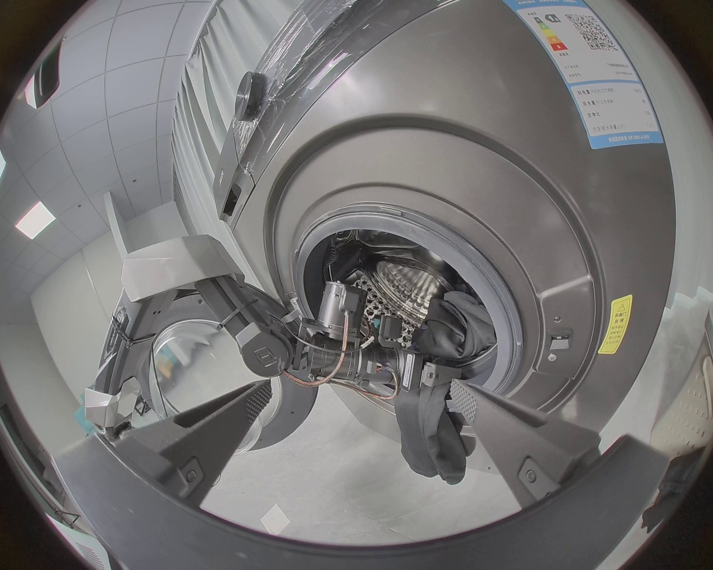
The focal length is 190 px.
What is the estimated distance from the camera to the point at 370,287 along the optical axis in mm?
606

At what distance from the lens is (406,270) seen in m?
0.530

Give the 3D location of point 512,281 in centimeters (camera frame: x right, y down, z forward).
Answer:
(11.3, -0.2, 11.7)

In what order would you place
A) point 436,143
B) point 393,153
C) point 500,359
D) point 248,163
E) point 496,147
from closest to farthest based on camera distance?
point 496,147
point 436,143
point 393,153
point 500,359
point 248,163

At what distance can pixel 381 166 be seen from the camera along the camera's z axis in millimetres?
135

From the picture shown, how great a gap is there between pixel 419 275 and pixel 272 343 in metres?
0.416

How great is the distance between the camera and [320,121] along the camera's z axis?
0.422ft

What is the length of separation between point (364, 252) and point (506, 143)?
510 millimetres

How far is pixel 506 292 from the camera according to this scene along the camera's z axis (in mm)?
119

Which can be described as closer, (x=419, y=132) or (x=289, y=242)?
(x=419, y=132)

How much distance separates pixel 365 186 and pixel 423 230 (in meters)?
0.064

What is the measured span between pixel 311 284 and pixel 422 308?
0.370m

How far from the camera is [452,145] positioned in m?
0.095

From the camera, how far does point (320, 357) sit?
219mm

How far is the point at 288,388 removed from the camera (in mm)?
364

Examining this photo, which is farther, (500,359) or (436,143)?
(500,359)

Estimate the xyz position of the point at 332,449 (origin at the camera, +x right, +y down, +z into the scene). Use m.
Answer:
(-0.071, 0.494, 0.466)
